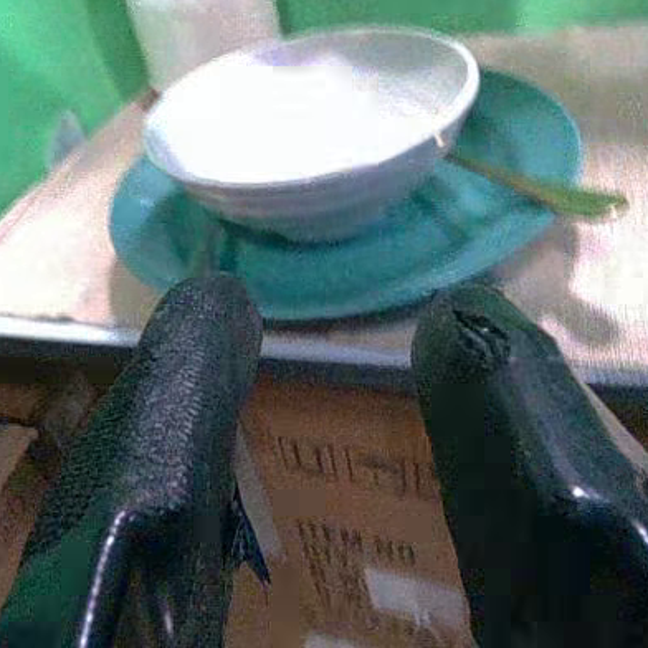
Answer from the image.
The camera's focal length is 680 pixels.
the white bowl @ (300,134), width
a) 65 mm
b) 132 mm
b
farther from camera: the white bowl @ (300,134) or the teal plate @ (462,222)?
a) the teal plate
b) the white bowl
b
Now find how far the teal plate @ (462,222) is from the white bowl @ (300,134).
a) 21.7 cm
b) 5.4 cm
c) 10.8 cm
c
